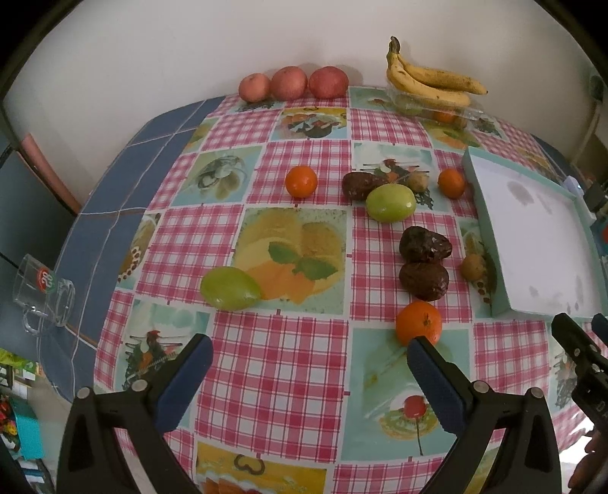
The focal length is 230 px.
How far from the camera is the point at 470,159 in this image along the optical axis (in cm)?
22.5

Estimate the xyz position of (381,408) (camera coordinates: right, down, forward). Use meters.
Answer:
(0.058, 0.113, 0.155)

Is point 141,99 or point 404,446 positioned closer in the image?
point 404,446

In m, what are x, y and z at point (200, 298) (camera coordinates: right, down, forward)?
(-0.107, 0.031, 0.213)

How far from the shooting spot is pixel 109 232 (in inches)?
10.83

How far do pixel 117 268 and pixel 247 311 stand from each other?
215mm

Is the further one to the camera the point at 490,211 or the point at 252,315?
the point at 490,211

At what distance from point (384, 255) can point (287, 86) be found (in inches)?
14.91

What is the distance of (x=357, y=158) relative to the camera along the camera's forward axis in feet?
0.916

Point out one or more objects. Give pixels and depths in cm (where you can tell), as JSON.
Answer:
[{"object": "glass mug", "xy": [43, 292]}, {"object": "shallow teal-rimmed white box", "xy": [479, 198], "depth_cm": 20.9}]

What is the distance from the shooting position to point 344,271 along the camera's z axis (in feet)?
0.699

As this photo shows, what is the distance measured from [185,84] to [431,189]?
2.063 ft

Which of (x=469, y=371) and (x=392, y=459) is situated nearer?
(x=392, y=459)

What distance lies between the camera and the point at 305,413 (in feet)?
0.520

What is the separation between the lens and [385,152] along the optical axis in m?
0.280

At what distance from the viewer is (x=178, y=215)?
267 millimetres

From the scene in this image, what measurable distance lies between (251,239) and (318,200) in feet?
0.280

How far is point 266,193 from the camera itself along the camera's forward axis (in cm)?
26.5
